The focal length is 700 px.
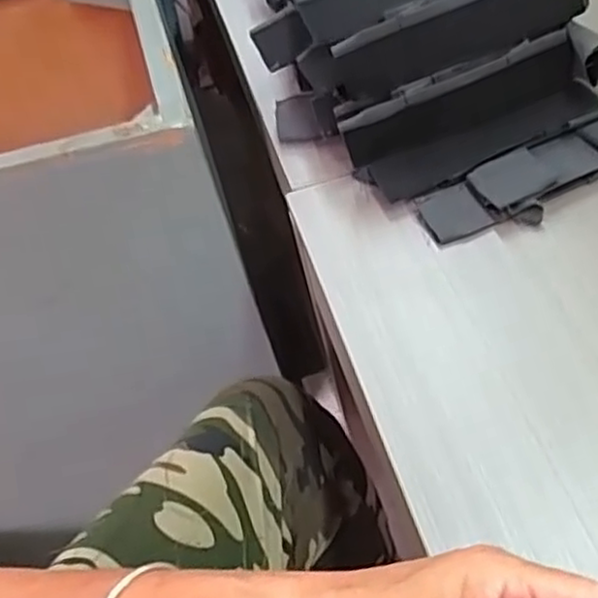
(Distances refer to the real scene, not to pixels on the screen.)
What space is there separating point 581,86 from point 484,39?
88 millimetres

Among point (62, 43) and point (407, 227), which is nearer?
point (407, 227)

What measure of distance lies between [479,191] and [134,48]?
57.7 centimetres

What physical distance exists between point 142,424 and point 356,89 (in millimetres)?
457

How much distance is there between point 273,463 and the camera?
0.574m

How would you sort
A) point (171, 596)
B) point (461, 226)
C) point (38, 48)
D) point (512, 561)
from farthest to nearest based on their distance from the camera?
point (38, 48), point (461, 226), point (171, 596), point (512, 561)

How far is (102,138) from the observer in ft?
2.122

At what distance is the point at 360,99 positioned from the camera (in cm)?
52.8

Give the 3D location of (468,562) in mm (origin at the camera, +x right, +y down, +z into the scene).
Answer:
(63, 97, 253)

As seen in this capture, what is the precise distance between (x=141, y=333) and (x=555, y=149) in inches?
18.32

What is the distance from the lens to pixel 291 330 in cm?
126.0

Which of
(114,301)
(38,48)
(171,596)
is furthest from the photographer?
(38,48)

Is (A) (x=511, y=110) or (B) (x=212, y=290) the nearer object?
(A) (x=511, y=110)

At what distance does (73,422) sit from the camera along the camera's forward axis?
2.596ft

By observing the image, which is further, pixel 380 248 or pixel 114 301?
pixel 114 301

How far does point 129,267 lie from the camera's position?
0.733 meters

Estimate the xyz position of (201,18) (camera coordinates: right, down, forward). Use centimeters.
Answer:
(-19.9, -58.8, 152.1)

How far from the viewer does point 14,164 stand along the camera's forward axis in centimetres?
64.7

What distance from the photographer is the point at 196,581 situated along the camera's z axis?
0.286m

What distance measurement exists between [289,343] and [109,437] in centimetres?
50.4

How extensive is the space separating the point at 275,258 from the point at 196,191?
539mm

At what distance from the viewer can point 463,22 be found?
496 mm

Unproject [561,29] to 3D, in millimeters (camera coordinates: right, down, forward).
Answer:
(193, -198, 496)
